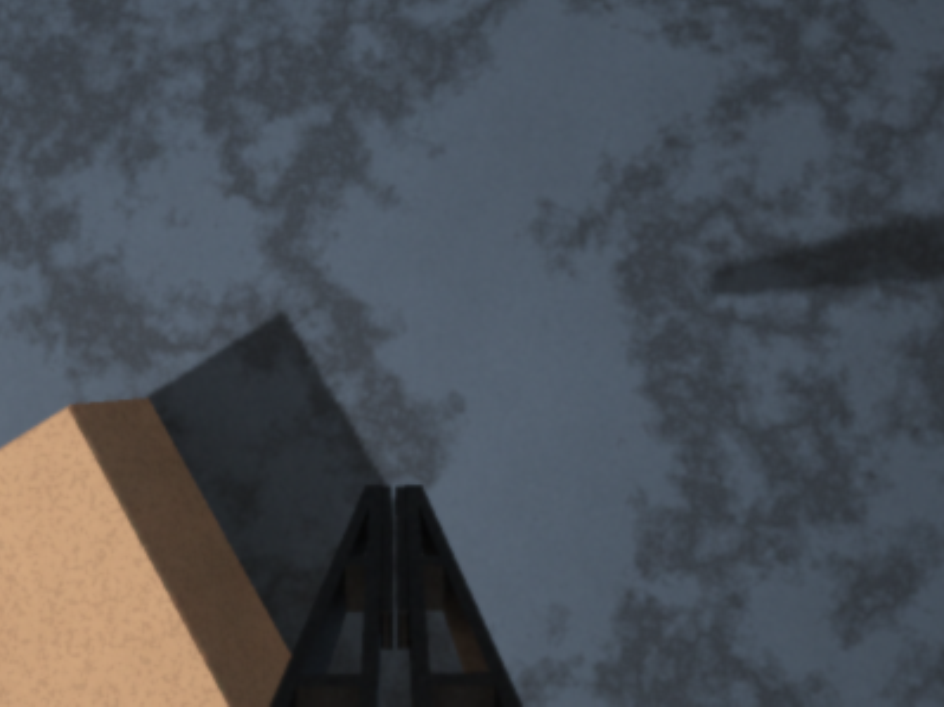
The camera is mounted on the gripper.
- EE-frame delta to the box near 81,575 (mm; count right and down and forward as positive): [-77, 42, 36]
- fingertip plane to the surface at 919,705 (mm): 48
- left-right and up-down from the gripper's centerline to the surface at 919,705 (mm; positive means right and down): [148, 94]
